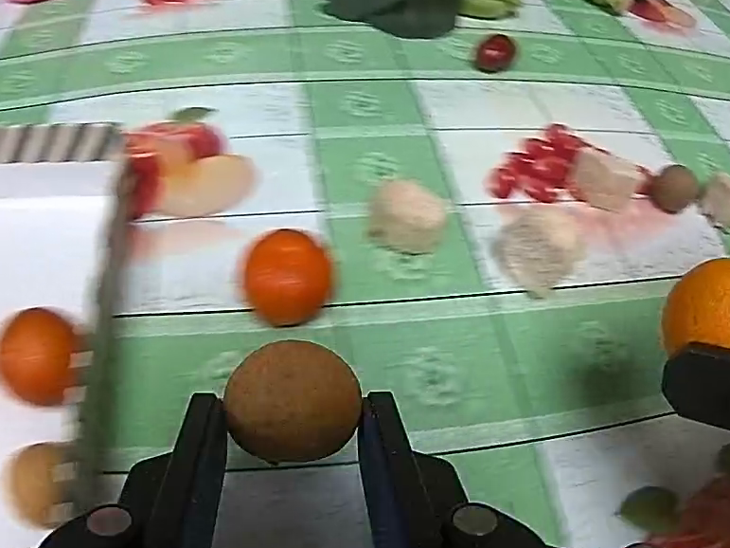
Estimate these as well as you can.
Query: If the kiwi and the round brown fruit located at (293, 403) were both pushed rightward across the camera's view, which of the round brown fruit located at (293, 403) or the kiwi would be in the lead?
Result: The kiwi.
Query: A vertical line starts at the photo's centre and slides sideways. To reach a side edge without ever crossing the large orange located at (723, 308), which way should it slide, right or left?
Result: Left.
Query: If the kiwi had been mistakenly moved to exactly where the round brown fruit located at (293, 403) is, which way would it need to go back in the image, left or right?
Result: Right.
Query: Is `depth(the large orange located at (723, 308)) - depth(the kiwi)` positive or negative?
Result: Negative.
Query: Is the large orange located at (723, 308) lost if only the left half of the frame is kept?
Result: Yes.
